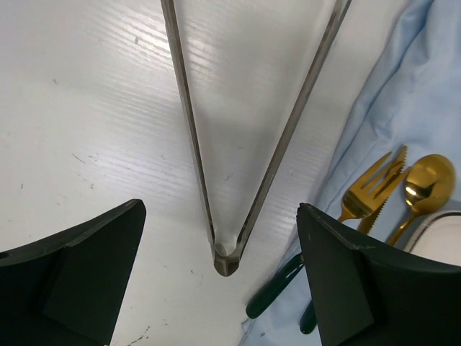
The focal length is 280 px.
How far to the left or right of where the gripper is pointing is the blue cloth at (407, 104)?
Right by 12 cm
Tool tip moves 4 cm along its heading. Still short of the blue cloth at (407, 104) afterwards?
Yep
